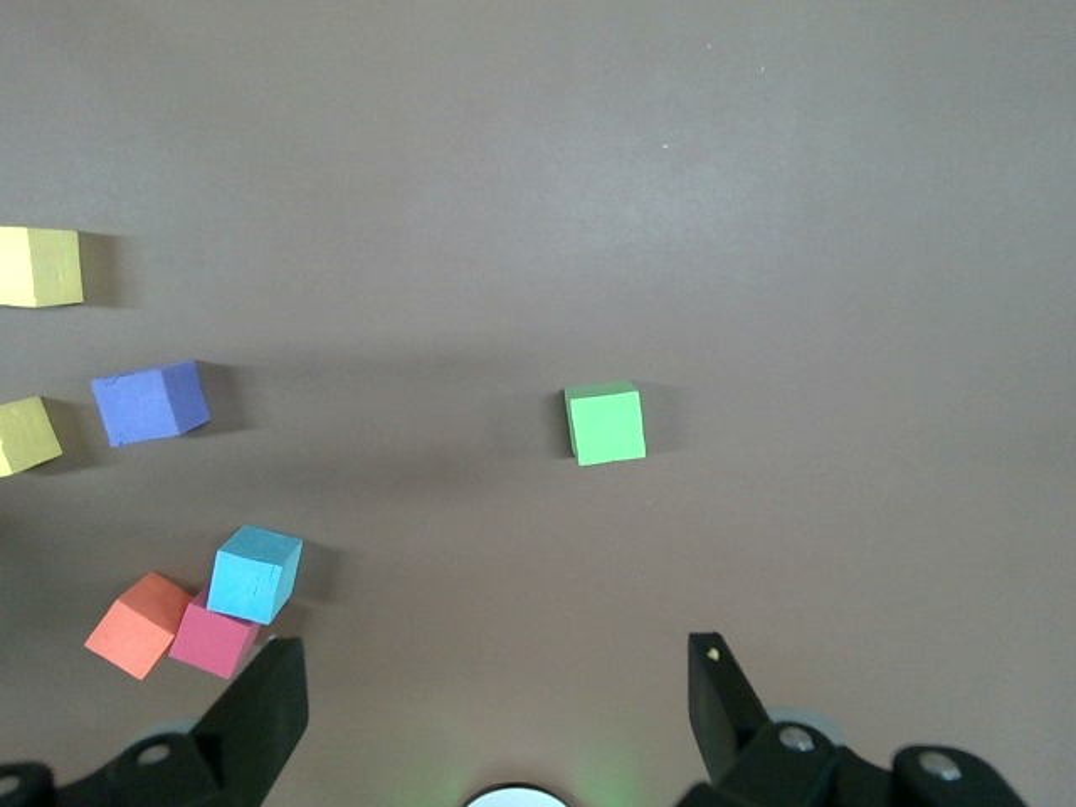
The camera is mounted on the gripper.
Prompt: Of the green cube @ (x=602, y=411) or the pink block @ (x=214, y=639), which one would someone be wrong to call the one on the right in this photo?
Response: the pink block

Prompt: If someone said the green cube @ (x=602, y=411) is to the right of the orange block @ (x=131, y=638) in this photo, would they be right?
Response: yes

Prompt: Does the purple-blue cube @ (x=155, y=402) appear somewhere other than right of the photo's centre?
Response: yes

